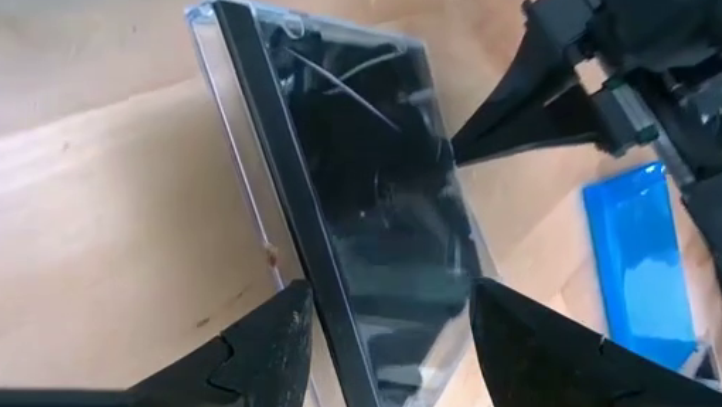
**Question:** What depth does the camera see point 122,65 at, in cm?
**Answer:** about 15 centimeters

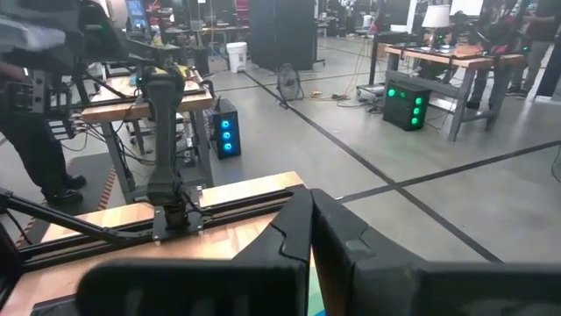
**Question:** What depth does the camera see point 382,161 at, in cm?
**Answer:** about 282 centimeters

